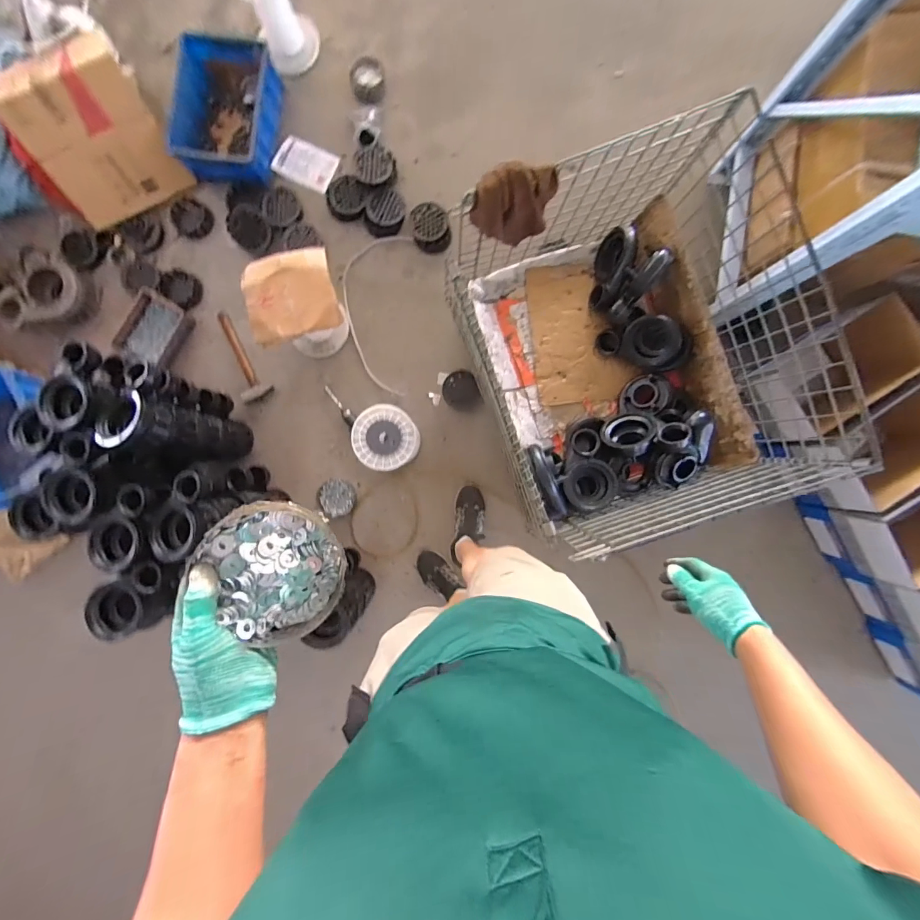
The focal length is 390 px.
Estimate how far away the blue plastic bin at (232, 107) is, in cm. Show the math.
Opposite edges: (223, 36), (223, 182)
Actual size ≈ 48.1 cm
Apparent size = 182 - 36 = 146 px
Distance from the camera = focal length × actual size / apparent size = 390 × 48.1 / 146 = 128.5 cm
